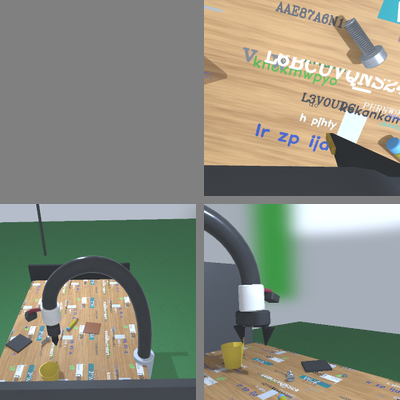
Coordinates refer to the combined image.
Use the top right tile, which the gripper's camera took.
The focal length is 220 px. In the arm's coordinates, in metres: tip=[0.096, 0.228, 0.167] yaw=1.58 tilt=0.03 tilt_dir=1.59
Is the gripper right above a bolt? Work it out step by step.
Bolt: pixel (365, 45)
Going straight down, the gripper lands at: (265, 85)
Error right in the image: about 0.095 m
Error up in the image: about 0.044 m
Image right, in the arm's axes = (cos(yaw), sin(yaw)) = (cos(1.58), sin(1.58)) = (-0.009, 1.000)
Image up, in the arm's axes = (-sin(yaw), cos(yaw)) = (-1.000, -0.009)
Move = error right * image right + error up * image up = 0.095 * (-0.009, 1.000) + 0.044 * (-1.000, -0.009) = (-0.045, 0.095) m
Goal = tip + move = (0.096, 0.228) + (-0.045, 0.095) = (0.051, 0.323) m
Length of the move = sqrt((-0.045)^2 + 0.095^2) = 0.105 m
Lined up (within 0.02 m)? 0.105 >= 0.02, so no
